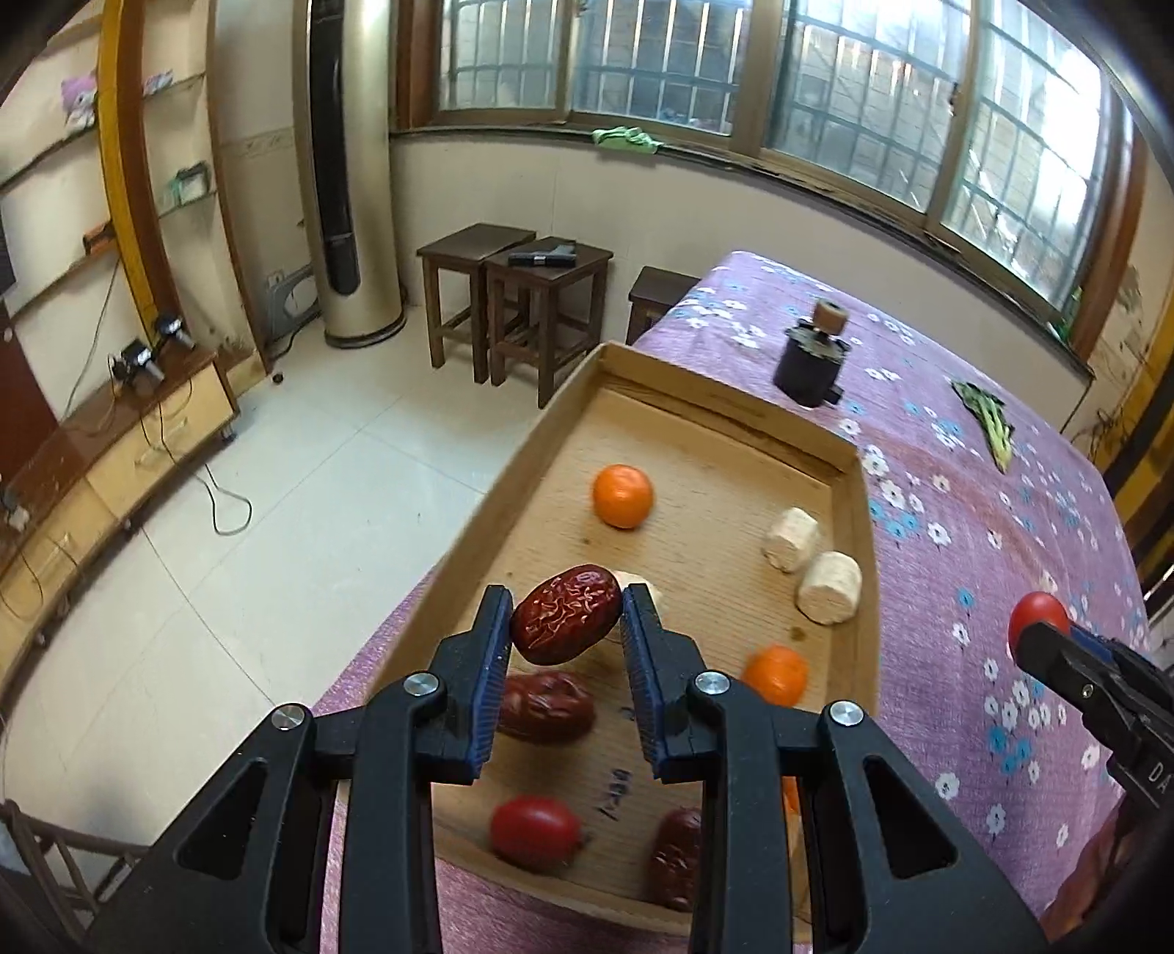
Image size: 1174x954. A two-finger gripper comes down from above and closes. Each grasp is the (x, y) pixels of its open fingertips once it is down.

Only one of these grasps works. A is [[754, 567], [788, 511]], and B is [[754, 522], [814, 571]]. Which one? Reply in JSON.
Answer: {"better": "A", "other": "blocked"}

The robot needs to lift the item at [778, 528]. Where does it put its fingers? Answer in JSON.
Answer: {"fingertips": [[740, 553], [825, 539]]}

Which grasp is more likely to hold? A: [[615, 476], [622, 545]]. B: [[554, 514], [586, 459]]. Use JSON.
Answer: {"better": "A", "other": "slips"}

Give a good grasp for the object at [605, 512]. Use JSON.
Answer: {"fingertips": [[558, 535], [671, 485]]}

